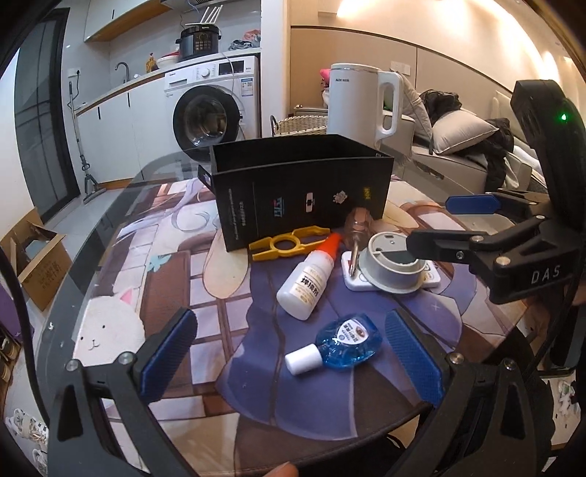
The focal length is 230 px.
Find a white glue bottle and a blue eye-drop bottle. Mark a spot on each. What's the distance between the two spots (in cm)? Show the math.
White glue bottle: pixel (306, 284), depth ≈ 14.3 cm
Blue eye-drop bottle: pixel (346, 343), depth ≈ 11.2 cm
Gap in the image plane ≈ 3.5 cm
Depth gap = 14.3 - 11.2 = 3.1 cm
Total distance = √(gap in the image plane² + depth gap²) = √(3.5² + 3.1²) = 4.7 cm
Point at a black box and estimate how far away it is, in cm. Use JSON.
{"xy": [300, 191], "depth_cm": 19.0}
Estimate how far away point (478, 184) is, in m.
1.018
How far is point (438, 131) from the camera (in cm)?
102.2
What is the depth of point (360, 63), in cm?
127.7
